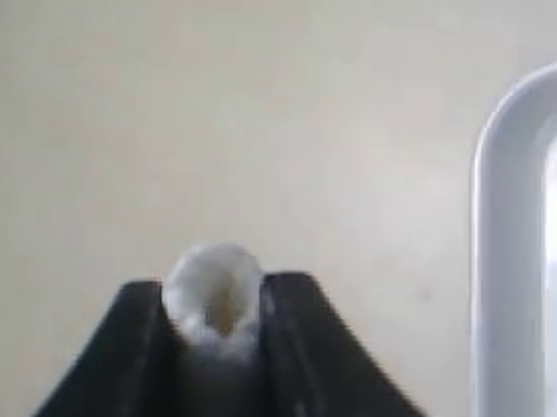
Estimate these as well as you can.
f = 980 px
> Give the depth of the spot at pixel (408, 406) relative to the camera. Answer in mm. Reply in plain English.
The spot at pixel (408, 406) appears at a camera distance of 90 millimeters.
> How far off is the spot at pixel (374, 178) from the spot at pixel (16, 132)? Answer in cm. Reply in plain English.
The 3D distance between the spot at pixel (16, 132) and the spot at pixel (374, 178) comes to 31.2 centimeters.
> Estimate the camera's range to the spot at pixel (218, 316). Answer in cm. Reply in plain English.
Measured from the camera, the spot at pixel (218, 316) is 11.3 centimeters away.
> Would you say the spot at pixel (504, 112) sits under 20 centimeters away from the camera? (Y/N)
N
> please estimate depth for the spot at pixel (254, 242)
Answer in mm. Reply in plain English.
From the viewpoint of this photo, the spot at pixel (254, 242) is 393 millimeters away.
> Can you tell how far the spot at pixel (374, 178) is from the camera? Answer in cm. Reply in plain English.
The camera is separated from the spot at pixel (374, 178) by 34.9 centimeters.
